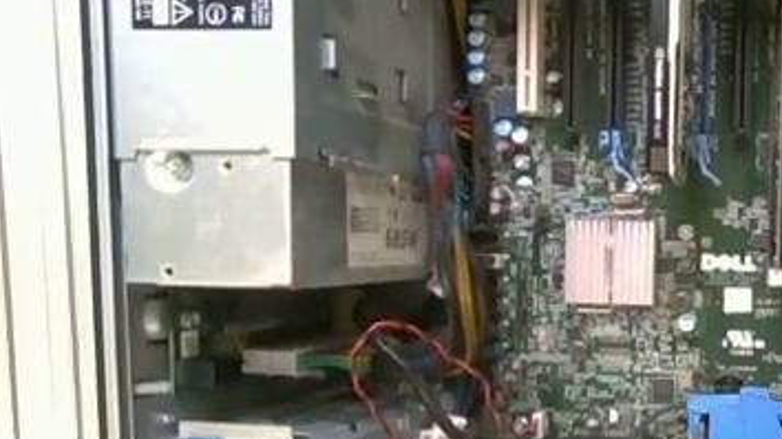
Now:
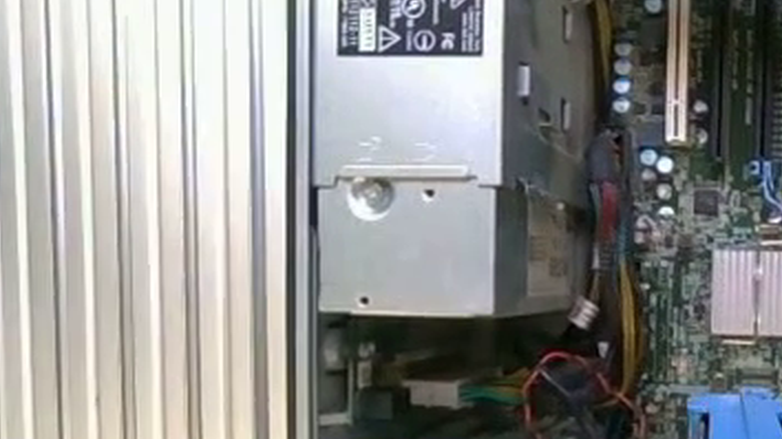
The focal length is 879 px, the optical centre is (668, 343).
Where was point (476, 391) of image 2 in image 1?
[320, 360]
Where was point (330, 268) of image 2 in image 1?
[134, 239]
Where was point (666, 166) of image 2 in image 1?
[521, 137]
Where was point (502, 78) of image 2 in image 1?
[294, 51]
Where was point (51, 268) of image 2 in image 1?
out of view
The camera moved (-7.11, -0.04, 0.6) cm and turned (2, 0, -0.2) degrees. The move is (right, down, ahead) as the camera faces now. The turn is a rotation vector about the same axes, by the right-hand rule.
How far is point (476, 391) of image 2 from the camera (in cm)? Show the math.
Match in image 1: (320, 360)
Lens distortion: small
Corrected for the turn = (320, 360) rotated by (-2, 0, 0.2) degrees = (319, 390)
Parallax in x = 319 - 476 = -157 px
Pixels from centre = 319 - 668 = -349 px
Depth = (focal length * move right - pixels from centre * move ahead) / parallax = (879 * (-7.11) - (-349) * 0.6) / (-157) = (-6249.69 - (-209.4)) / (-157) = -6040.29 / (-157) = 38.5 cm
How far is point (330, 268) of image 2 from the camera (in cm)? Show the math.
Match in image 1: (134, 239)
Lens distortion: small
Corrected for the turn = (134, 239) rotated by (-2, 0, 0.2) degrees = (136, 268)
Parallax in x = 136 - 330 = -194 px
Pixels from centre = 136 - 668 = -532 px
Depth = (focal length * move right - pixels from centre * move ahead) / parallax = (879 * (-7.11) - (-532) * 0.6) / (-194) = (-6249.69 - (-319.2)) / (-194) = -5930.49 / (-194) = 30.6 cm
